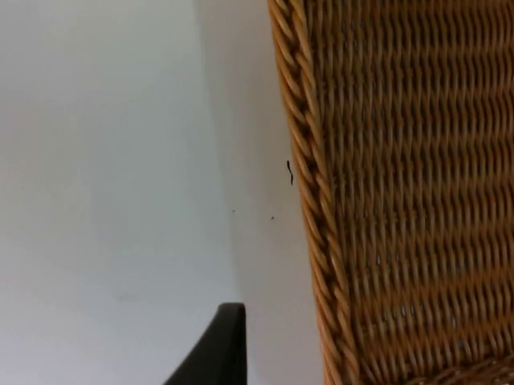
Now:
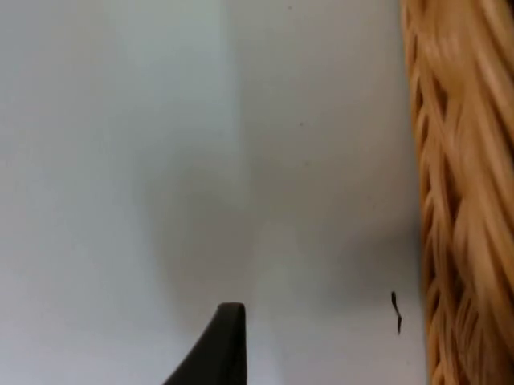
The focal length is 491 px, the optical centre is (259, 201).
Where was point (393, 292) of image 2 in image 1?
[287, 161]
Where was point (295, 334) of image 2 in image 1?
[232, 181]
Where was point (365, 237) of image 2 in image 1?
[271, 130]
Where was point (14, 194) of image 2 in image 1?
[89, 95]
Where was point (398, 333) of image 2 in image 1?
[291, 184]
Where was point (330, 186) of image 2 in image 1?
[251, 101]
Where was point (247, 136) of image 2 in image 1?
[206, 73]
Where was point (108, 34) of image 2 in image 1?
[138, 20]
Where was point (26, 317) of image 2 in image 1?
[91, 157]
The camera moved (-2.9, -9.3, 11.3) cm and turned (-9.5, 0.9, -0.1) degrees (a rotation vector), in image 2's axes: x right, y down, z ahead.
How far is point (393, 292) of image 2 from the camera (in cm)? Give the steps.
Match in image 1: (287, 161)
Lens distortion: small
Corrected for the turn = (287, 161) rotated by (9.5, -0.9, 0.1) degrees = (280, 77)
Disparity in y = 77 - 292 = -215 px
Pixels from centre = 77 - 201 = -124 px
Depth = (focal length * move down - pixels from centre * move ahead) / disparity = (491 * (-9.3) - (-124) * 11.3) / (-215) = (-4566.3 - (-1401.2)) / (-215) = -3165.1 / (-215) = 14.7 cm
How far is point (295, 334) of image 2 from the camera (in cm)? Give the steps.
Match in image 1: (232, 181)
Lens distortion: small
Corrected for the turn = (232, 181) rotated by (9.5, -0.9, 0.1) degrees = (224, 98)
Disparity in y = 98 - 334 = -236 px
Pixels from centre = 98 - 201 = -103 px
Depth = (focal length * move down - pixels from centre * move ahead) / disparity = (491 * (-9.3) - (-103) * 11.3) / (-236) = (-4566.3 - (-1163.9)) / (-236) = -3402.4 / (-236) = 14.4 cm
